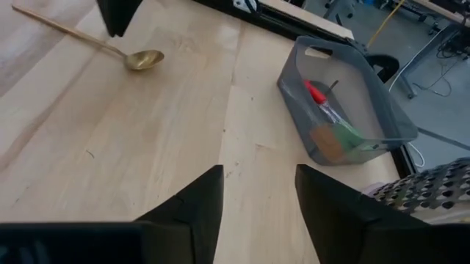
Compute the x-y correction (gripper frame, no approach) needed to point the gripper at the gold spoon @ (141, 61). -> Left by 14.0 cm, up by 3.5 cm
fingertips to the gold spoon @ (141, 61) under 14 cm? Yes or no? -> No
